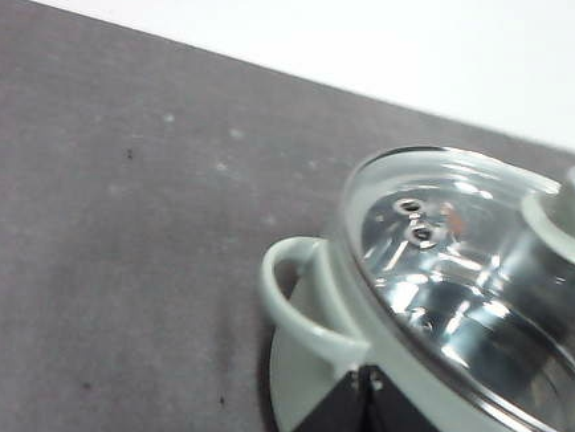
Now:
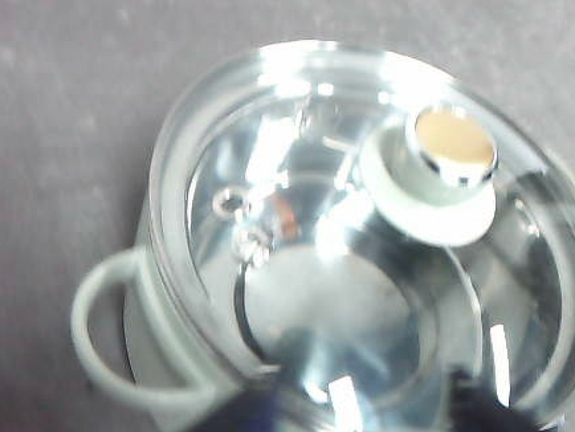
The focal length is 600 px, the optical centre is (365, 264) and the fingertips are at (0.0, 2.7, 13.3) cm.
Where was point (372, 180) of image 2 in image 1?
[535, 220]
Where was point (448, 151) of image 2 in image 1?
out of view
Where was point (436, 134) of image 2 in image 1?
out of view
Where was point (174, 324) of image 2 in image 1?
[342, 284]
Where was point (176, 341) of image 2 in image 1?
[341, 301]
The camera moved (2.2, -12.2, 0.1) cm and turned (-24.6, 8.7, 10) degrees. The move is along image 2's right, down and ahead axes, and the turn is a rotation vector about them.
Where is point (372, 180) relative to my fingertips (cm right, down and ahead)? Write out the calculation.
Same point in image 1: (535, 220)
Lens distortion: small
With the camera's turn undone = (535, 220) rotated by (24.6, -8.7, -10) degrees = (421, -85)
Shift in y = -85 - 180 = -265 px
Pixels from centre = -85 - 264 = -349 px
Depth = (focal length × move down - pixels from centre × move ahead) / shift = (600 × (-12.2) - (-349) × 0.1) / (-265) = (-7320 - (-34.9)) / (-265) = -7285.1 / (-265) = 27.5 cm
Right of the camera = (x - centre x) × depth / focal length = (372 - 365) × 27.5 / 600 = 0.3 cm
Down from the camera = (y - centre y) × depth / focal length = (180 - 264) × 27.5 / 600 = -3.9 cm
From the fingertips = (right, down, depth) - fingertips = (0.3, -3.9, 27.5) - (0.0, 2.7, 13.3) = (0.3, -6.6, 14.2) cm
Between the fingers? no
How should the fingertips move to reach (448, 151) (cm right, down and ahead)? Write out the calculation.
Same point in image 1: out of view, so can't triangulate
Depth by eye ≈ 26.0 cm
Right of the camera = (x - centre x) × depth / focal length = (448 - 365) × 26.0 / 600 = 3.6 cm
Down from the camera = (y - centre y) × depth / focal length = (151 - 264) × 26.0 / 600 = -4.9 cm
From the fingertips = (right, down, depth) - fingertips = (3.6, -4.9, 26.0) - (0.0, 2.7, 13.3) = (3.6, -7.6, 12.7) cm
Between the fingers? no
